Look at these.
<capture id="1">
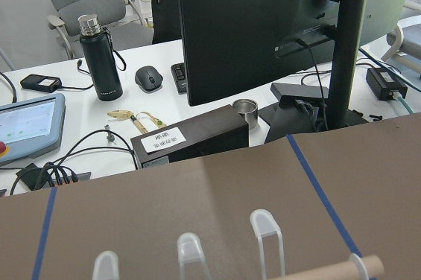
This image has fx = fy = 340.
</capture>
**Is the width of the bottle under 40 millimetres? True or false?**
false

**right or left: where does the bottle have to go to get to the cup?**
right

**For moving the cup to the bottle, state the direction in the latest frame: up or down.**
up

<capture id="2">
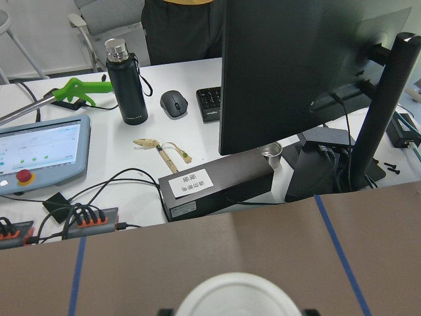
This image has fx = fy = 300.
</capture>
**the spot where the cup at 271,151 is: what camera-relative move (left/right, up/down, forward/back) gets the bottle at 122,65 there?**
350 millimetres right, then 202 millimetres down, then 15 millimetres back

